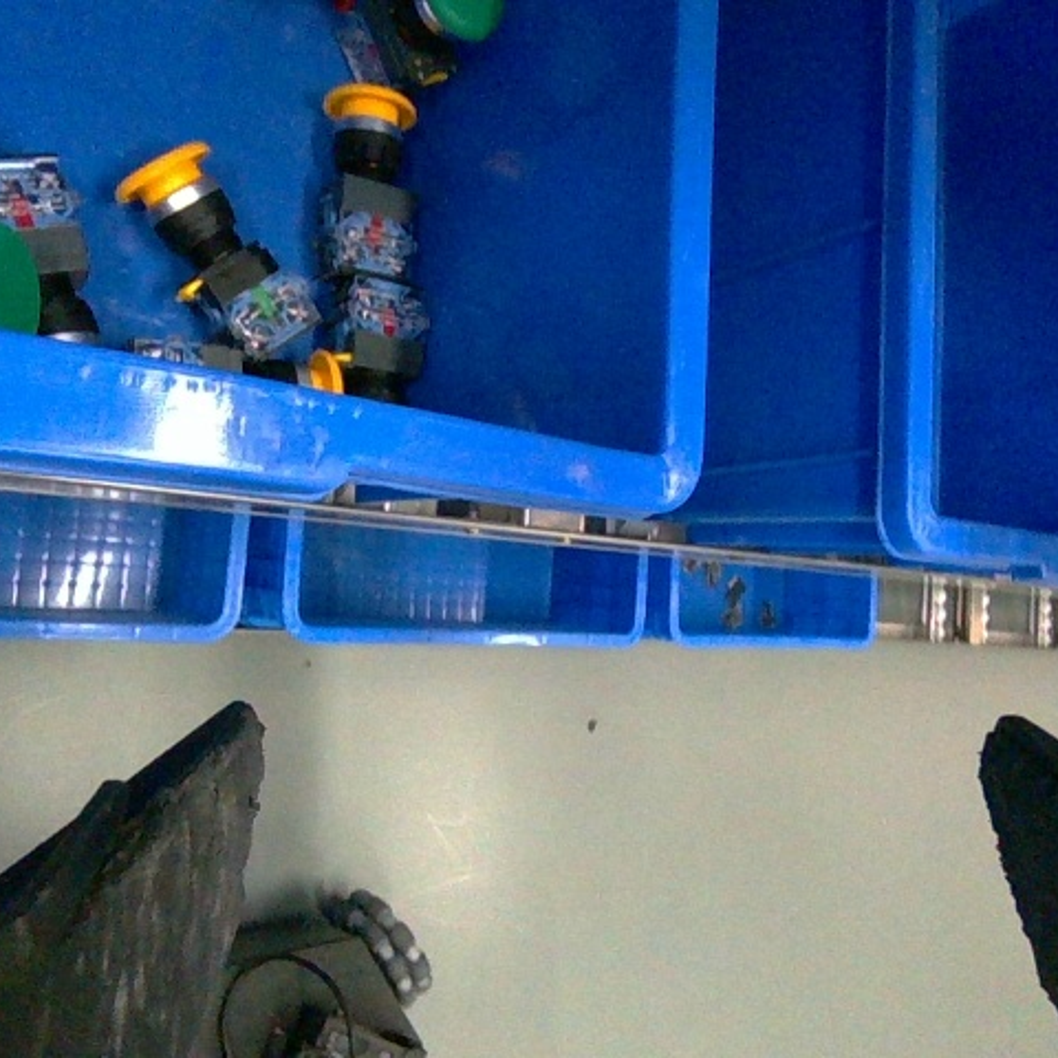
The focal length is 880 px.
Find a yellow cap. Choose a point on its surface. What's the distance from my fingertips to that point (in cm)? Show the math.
Where the fingertips would meet: pixel (609, 727), depth: about 10.2 cm
Yellow cap: pixel (173, 170), depth: about 32.2 cm
Ahead = object depth - fingertip depth = 32.2 - 10.2 = 22.0 cm
Right of the fingertips: about -14.1 cm
Down from the fingertips: about -15.8 cm
Distance = sqrt(ahead^2 + right^2 + down^2) = sqrt(22.0^2 + (-14.1)^2 + (-15.8)^2) = 30.5 cm
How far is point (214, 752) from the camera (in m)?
0.085
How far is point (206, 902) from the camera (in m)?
0.085
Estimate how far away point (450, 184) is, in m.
0.387
